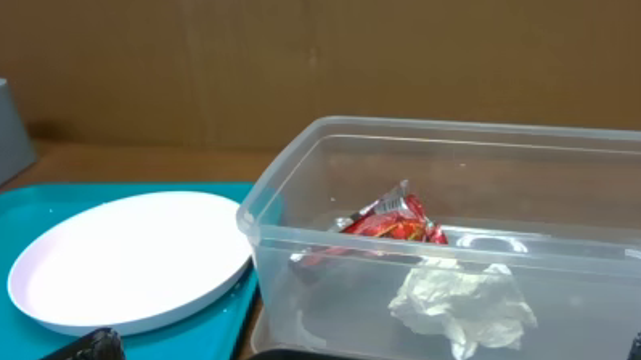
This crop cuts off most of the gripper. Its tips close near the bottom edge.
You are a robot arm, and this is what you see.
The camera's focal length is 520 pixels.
Is the fingertip distance to the tissue shorter than 50 centimeters?
Yes
Does the white plate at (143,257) appear on the left or right relative to the tool tip? Reply in plain English.
Left, as far as I can tell.
How far off is the white plate from whoever took this picture? No need to be exact. Reply in plain English.
It's about 43 centimeters away.
